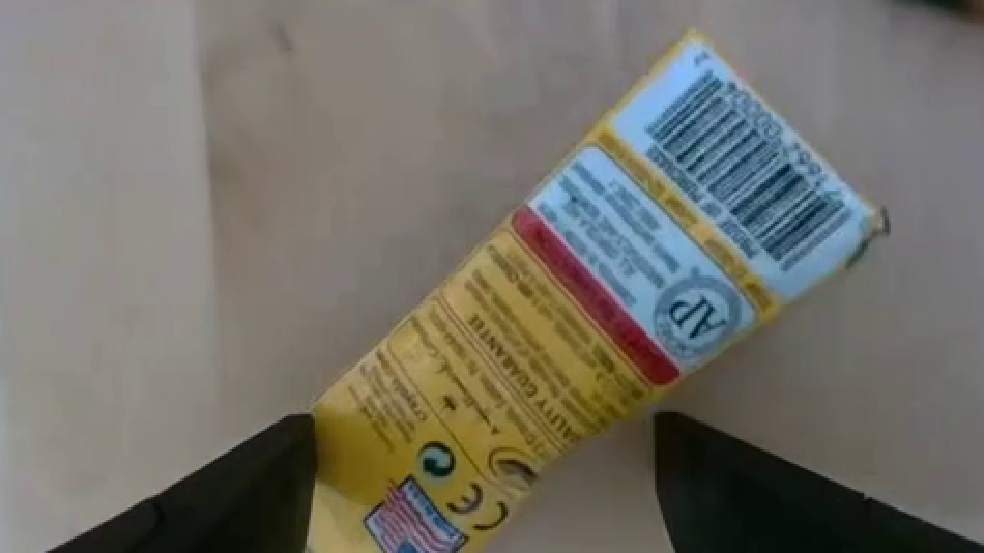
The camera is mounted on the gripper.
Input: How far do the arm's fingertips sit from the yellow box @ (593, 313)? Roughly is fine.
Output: 3cm
